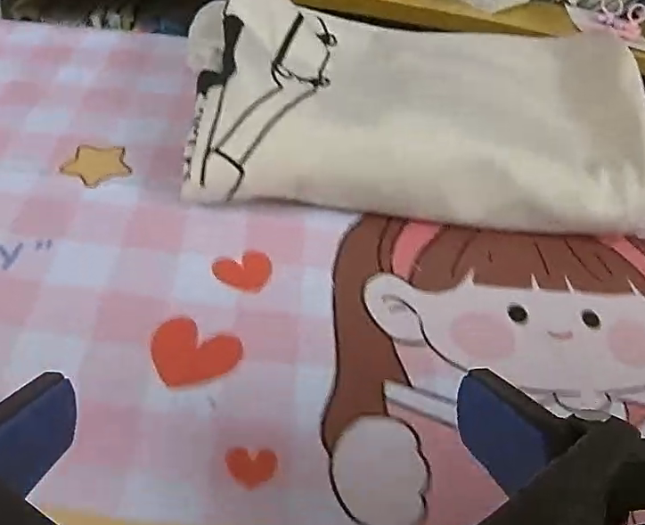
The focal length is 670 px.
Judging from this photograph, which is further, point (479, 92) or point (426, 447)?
point (479, 92)

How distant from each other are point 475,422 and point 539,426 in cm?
2.8

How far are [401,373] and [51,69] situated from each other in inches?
11.08

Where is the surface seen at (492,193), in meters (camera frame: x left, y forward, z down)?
(-0.077, 0.293, -0.030)

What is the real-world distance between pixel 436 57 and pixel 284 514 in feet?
0.854

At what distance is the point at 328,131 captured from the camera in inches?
10.93

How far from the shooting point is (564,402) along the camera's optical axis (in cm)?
24.5

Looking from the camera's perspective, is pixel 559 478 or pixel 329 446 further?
pixel 329 446

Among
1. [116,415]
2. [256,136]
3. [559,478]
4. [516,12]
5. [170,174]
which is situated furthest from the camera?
[516,12]

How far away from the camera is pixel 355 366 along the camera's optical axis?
245 mm

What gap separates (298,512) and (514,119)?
21.4 cm

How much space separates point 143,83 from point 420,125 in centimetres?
17.5

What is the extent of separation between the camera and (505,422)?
12.1 cm

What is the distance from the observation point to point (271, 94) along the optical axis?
279 mm

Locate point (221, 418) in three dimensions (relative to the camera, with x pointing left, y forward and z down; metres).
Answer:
(0.034, 0.220, 0.053)

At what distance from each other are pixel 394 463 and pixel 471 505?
0.099 feet

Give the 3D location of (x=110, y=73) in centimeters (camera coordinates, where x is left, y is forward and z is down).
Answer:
(12.7, 37.5, -11.3)

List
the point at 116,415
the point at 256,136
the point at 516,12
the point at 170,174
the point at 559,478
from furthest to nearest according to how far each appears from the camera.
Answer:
1. the point at 516,12
2. the point at 170,174
3. the point at 256,136
4. the point at 116,415
5. the point at 559,478

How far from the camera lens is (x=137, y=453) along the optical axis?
0.204 metres

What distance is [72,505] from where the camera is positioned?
186 mm

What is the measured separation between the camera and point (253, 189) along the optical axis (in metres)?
0.282

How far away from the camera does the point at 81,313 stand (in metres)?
0.242

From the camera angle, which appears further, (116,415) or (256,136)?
(256,136)
